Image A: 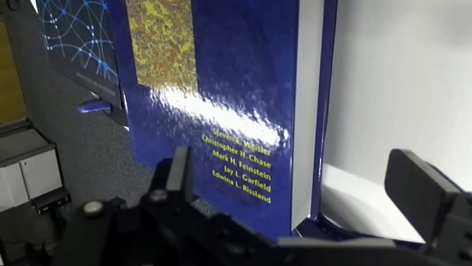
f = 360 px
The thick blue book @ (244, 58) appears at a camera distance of 19.8 centimetres.
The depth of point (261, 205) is 23.3 centimetres.
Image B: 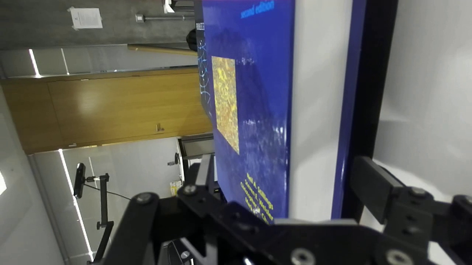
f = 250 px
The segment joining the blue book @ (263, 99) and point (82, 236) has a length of 526.6 centimetres.
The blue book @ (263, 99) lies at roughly 13.9 centimetres from the camera.
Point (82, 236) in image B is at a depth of 435.1 centimetres.
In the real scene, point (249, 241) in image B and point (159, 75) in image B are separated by 383.9 centimetres, point to point.
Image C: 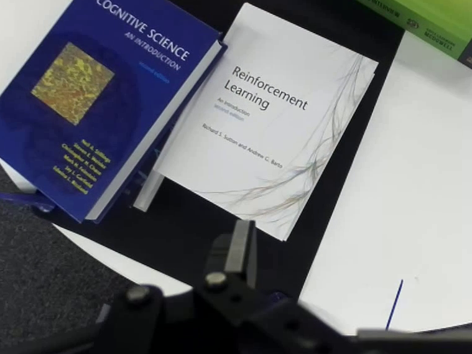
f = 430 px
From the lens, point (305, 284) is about 49.6 centimetres away.
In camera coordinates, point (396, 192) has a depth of 49.0 centimetres.
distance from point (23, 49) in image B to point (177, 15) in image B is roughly 199.4 centimetres
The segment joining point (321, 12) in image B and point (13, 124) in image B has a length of 442.4 centimetres.
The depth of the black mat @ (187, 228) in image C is 53.7 centimetres.
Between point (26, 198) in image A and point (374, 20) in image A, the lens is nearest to point (374, 20) in image A.
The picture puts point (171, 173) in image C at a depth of 51.9 centimetres.
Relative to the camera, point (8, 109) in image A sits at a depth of 349.1 centimetres.
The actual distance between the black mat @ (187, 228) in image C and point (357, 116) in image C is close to 25.3 centimetres.
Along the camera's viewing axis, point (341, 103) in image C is 48.5 centimetres out.
